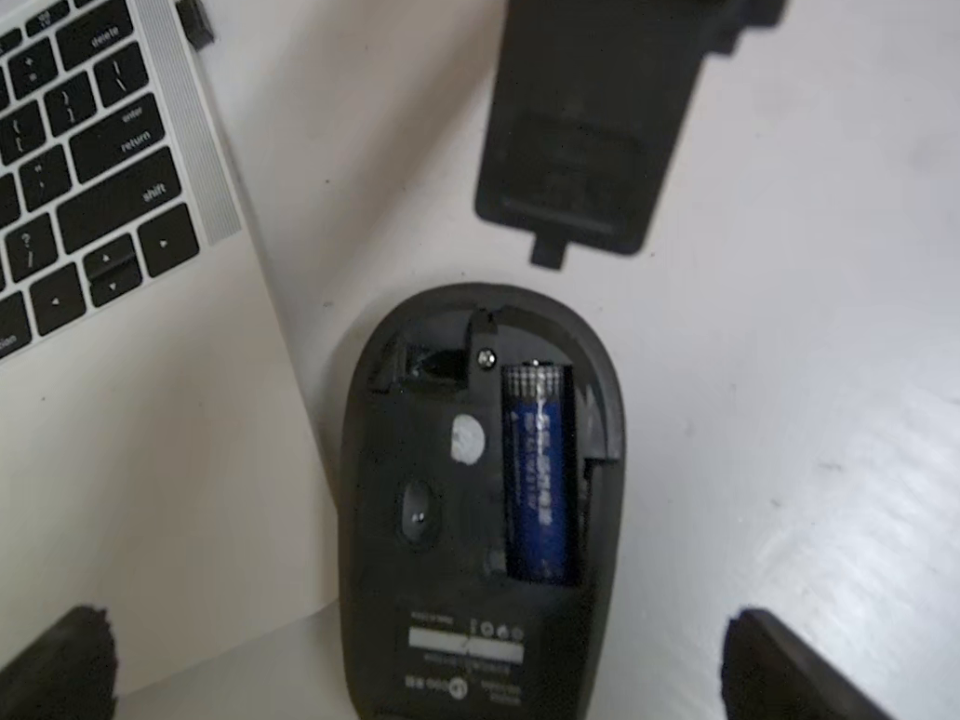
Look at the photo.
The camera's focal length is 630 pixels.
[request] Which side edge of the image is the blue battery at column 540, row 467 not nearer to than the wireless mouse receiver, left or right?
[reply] Left.
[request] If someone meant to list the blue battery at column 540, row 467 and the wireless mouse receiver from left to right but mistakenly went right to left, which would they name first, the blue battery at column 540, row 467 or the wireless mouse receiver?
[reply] The blue battery.
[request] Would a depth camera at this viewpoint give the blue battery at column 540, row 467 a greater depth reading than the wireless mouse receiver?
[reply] No.
